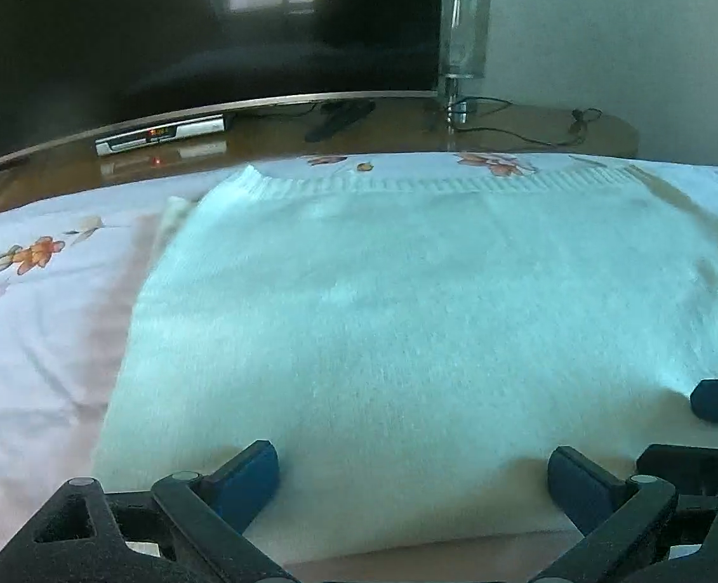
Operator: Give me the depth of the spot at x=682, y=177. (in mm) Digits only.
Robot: 400
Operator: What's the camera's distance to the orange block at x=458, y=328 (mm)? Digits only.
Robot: No orange block visible
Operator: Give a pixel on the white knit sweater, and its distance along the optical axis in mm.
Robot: x=447, y=320, 196 mm
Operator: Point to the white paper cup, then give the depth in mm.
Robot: Can't see any white paper cup
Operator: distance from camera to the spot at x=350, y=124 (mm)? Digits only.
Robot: 818
